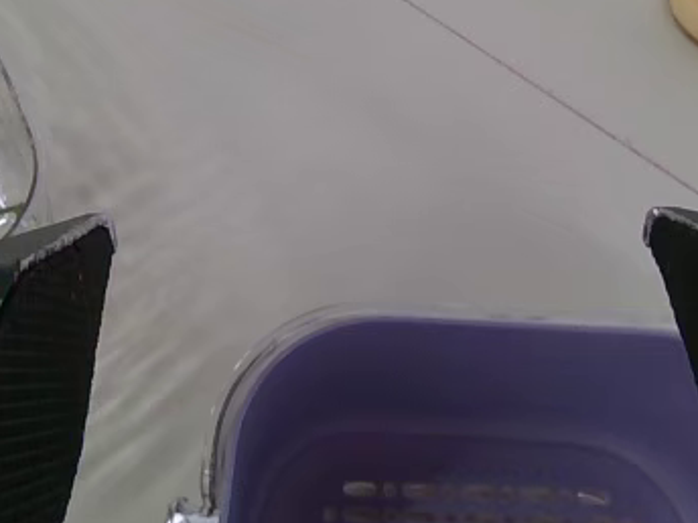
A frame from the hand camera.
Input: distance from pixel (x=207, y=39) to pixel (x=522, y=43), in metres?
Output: They're about 0.149 metres apart.
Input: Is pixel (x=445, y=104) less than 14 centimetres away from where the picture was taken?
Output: No
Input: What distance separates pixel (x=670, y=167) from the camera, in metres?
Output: Approximately 0.338 metres.
